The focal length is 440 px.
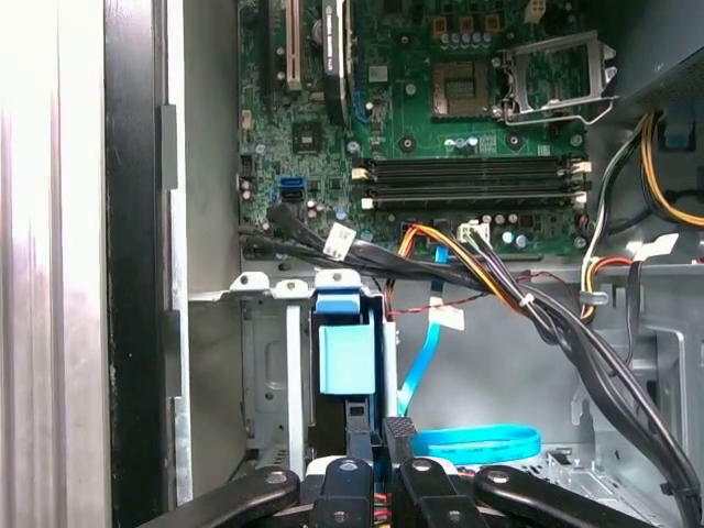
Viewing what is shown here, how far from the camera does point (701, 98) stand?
27.0 cm

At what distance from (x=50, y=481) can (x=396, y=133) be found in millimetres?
370

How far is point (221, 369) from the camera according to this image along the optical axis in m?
0.269

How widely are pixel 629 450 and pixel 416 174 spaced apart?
0.221 meters

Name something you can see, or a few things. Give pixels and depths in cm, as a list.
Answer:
- disk (344, 359): 16.7 cm

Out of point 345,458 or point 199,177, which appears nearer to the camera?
point 345,458

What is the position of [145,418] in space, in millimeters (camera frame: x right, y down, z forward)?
(-72, 53, 153)

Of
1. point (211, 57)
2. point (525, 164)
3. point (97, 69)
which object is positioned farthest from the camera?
point (97, 69)

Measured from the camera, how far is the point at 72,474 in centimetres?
33.1

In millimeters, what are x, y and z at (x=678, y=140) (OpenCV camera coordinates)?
(237, -93, 311)

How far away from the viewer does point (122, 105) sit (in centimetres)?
15.4

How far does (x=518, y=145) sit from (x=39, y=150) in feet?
1.190

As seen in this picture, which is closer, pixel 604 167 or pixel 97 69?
pixel 604 167

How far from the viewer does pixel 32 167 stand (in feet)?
1.106

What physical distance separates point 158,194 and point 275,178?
15.9cm

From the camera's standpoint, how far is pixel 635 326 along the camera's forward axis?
235mm

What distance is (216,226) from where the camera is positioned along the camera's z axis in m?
0.261

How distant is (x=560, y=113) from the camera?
0.294 meters
